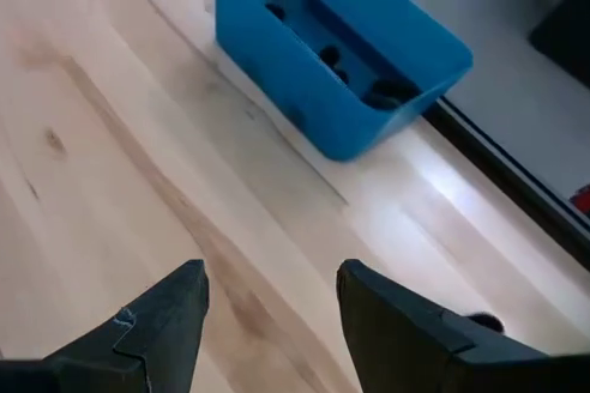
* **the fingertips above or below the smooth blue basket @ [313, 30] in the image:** Below.
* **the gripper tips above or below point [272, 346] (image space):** Above.
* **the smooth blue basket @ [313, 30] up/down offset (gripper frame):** Up by 8.7 cm.
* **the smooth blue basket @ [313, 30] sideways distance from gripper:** Right by 5.8 cm.
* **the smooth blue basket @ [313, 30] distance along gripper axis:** 31.3 cm.
